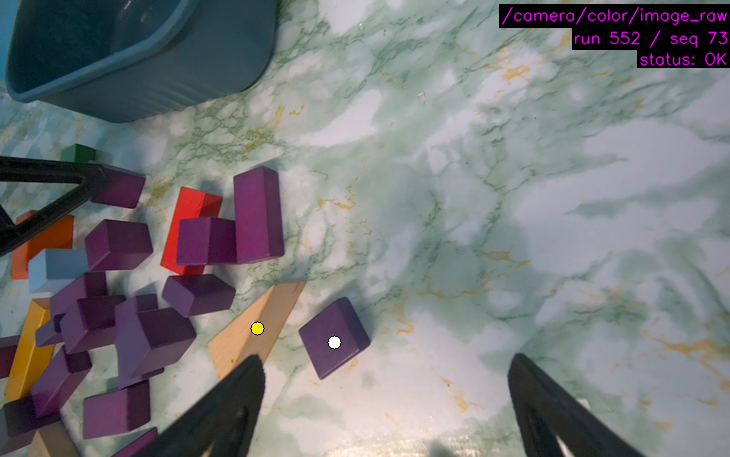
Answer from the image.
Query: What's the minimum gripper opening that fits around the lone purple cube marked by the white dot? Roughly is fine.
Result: around 0.03 meters
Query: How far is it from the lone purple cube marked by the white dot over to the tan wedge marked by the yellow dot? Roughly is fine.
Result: around 0.05 meters
